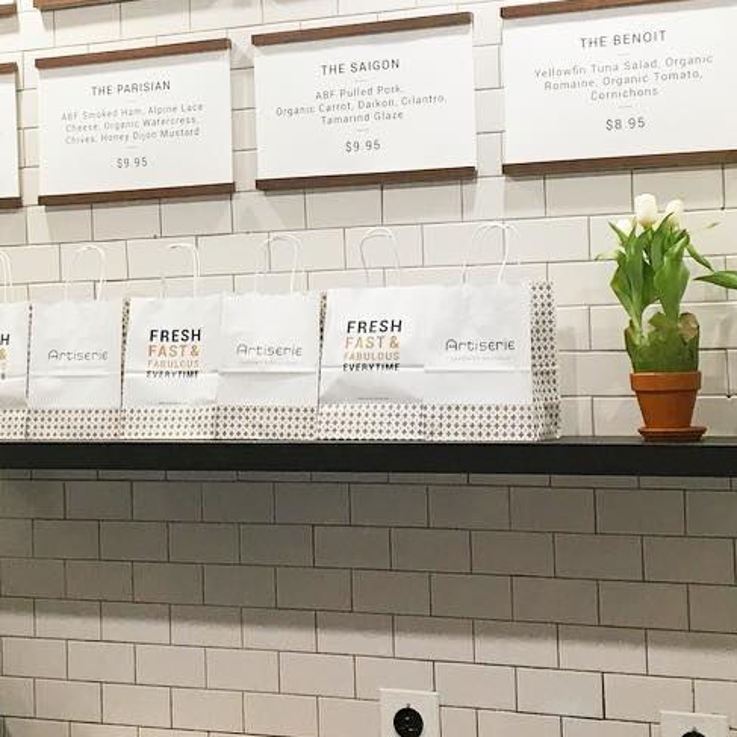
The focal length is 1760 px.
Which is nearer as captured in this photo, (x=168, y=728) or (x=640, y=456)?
(x=640, y=456)

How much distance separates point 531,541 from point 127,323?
0.85 m

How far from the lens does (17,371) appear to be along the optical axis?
11.0 ft

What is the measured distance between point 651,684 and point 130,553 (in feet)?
3.49

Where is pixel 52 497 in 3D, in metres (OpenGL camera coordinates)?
(-0.64, -0.26, -3.58)

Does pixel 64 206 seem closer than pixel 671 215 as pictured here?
No

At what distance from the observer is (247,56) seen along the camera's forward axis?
3.41 meters

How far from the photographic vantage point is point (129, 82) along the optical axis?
11.5ft

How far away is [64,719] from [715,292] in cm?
156

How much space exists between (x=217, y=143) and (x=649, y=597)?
1190 millimetres

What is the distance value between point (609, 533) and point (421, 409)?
1.38 feet

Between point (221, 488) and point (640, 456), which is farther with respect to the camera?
point (221, 488)

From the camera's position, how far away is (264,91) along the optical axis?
133 inches

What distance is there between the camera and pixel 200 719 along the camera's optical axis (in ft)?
11.3

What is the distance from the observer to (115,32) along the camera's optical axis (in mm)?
3529

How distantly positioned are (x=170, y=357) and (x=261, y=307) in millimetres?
213

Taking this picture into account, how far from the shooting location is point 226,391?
125 inches

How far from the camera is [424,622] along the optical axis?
326cm

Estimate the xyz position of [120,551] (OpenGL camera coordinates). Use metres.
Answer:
(-0.49, -0.36, -3.52)

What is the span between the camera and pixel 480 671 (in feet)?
10.5

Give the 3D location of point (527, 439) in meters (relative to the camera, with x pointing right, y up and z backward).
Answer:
(0.26, -0.12, -2.89)
